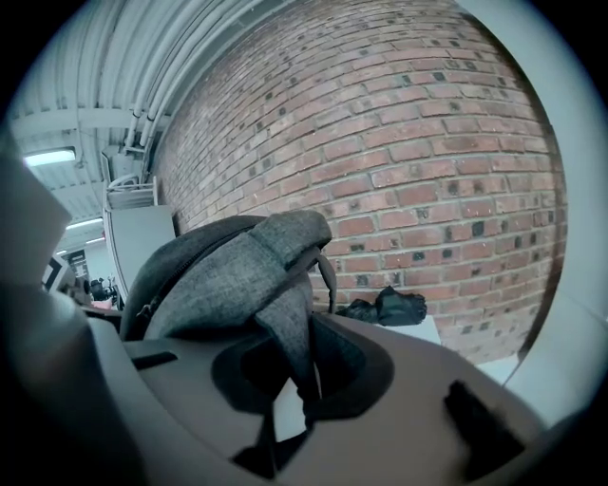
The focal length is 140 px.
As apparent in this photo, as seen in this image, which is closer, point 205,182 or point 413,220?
point 413,220

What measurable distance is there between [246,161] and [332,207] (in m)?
0.423

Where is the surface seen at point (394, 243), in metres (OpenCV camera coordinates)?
(0.245, 0.000, 0.370)

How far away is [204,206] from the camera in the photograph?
0.749 metres

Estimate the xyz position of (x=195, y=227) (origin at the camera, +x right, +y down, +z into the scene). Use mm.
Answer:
(-796, -115, 864)

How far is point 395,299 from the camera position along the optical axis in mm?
332

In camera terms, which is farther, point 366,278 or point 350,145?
point 366,278

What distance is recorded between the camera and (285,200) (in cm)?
49.4

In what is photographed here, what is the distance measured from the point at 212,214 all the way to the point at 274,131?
22.19 inches

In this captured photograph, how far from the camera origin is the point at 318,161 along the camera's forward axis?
41.1 centimetres

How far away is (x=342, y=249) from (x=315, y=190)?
204mm

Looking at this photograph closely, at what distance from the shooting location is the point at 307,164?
428 mm

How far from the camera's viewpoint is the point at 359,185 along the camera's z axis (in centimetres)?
37.7

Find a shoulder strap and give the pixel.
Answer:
[285,313]

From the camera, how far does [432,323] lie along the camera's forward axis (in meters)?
0.291

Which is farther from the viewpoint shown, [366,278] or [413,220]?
[366,278]

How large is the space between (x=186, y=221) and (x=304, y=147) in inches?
42.31

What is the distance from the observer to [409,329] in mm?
305
